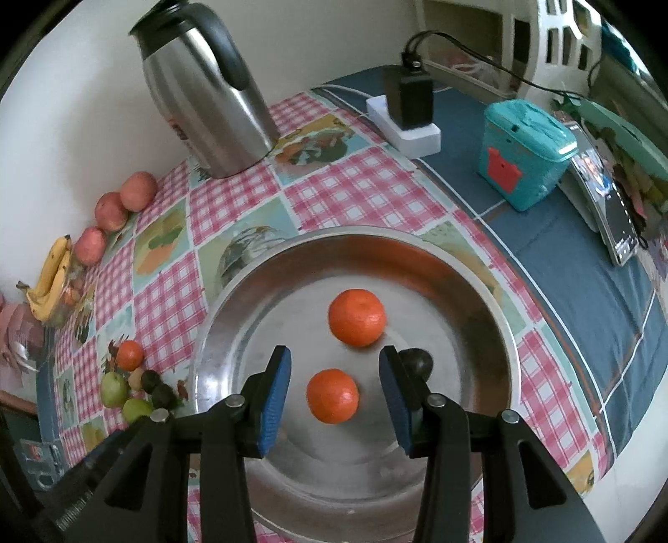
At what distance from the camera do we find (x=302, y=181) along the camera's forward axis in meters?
0.26

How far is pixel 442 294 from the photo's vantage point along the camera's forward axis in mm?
170

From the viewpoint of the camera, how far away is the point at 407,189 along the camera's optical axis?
228 millimetres

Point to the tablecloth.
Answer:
(334,188)

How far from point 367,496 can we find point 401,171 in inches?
11.49

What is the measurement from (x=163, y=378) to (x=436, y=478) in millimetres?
268

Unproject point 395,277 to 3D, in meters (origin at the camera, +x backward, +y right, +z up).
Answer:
(-0.190, 0.047, 0.008)

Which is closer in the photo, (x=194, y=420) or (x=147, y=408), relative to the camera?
(x=194, y=420)

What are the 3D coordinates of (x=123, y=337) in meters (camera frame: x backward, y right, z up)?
(-0.250, -0.276, -0.066)

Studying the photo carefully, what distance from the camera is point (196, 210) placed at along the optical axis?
0.29 m

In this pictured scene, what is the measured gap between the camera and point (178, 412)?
0.20 metres

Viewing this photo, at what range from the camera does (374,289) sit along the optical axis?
0.20 m

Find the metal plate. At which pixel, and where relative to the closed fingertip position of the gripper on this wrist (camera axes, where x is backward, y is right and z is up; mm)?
[266, 292], offset (-76, -55, 32)

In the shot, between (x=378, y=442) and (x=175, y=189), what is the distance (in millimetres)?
436

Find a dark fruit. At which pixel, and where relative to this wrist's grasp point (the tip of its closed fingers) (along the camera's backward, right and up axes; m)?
[417, 361], offset (-0.018, 0.051, -0.009)

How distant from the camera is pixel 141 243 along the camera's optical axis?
304 millimetres

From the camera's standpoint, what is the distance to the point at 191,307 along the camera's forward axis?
236 mm

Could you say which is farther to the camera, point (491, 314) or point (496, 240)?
point (496, 240)

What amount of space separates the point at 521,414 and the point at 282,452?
18.2 centimetres

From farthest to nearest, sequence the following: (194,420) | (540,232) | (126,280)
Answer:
1. (126,280)
2. (540,232)
3. (194,420)
